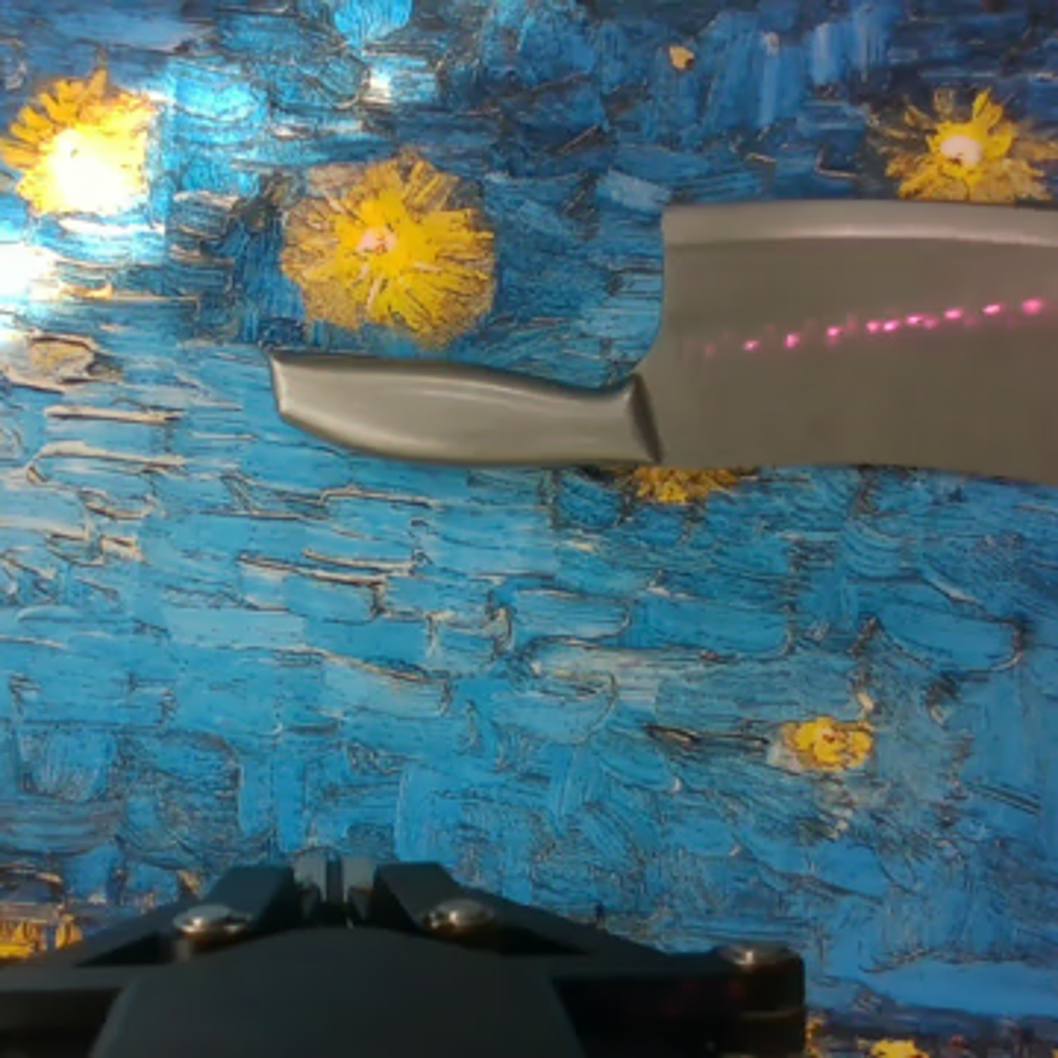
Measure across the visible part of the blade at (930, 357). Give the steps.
Real size ≈ 7.9 cm
Edges: (921, 465), (943, 207)
Apparent size = √((943 - 921)² + (465 - 207)²) = 259 px
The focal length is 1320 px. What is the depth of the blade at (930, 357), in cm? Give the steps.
Distance from the camera = focal length · real size / apparent size = 1320 · 7.9 / 259 = 40.3 cm
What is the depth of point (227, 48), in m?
0.422
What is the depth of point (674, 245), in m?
0.413
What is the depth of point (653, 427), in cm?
41.3
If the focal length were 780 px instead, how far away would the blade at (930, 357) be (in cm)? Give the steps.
Distance from the camera = focal length · real size / apparent size = 780 · 7.9 / 259 = 23.8 cm
